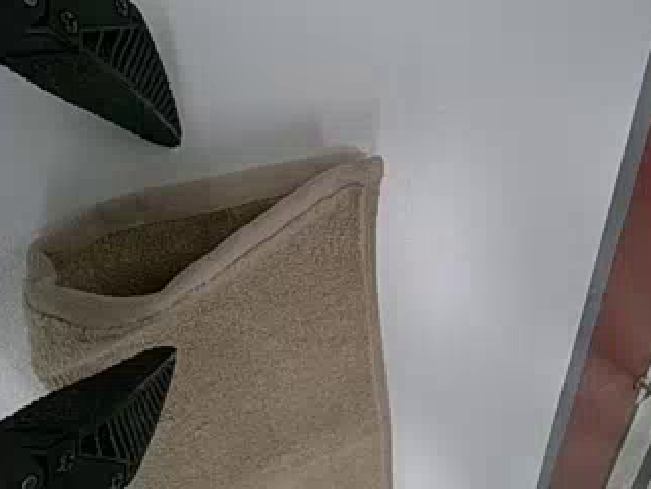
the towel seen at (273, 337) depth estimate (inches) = 9.5
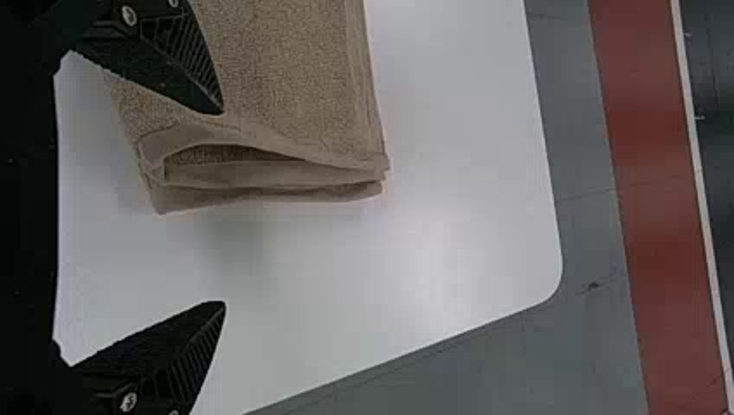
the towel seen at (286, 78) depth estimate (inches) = 10.2
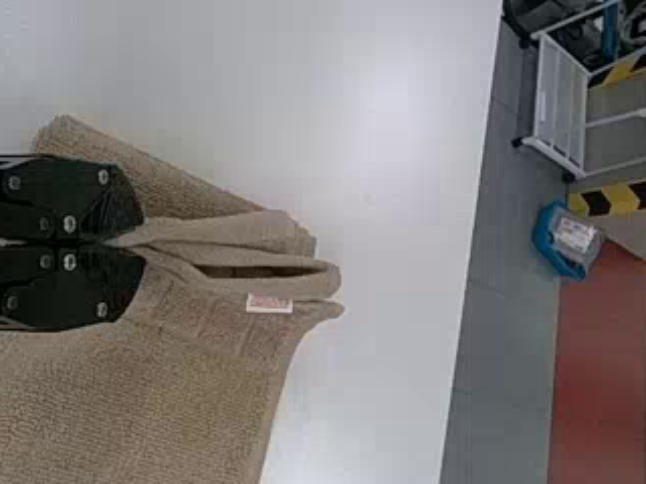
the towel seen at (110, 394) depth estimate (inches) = 9.3
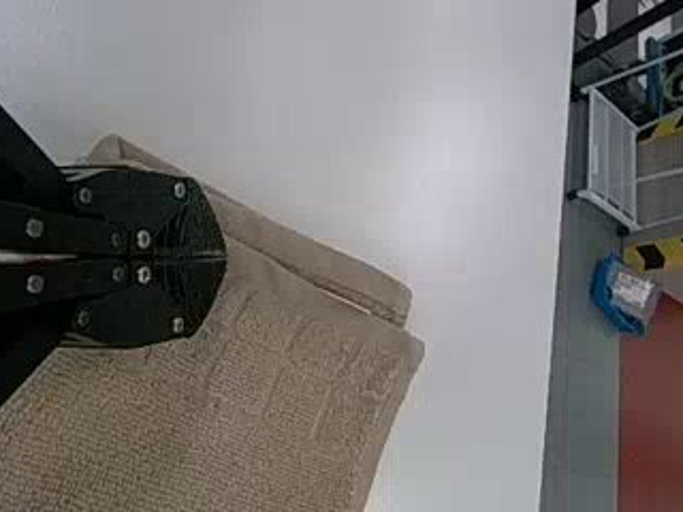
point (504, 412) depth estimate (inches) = 13.4
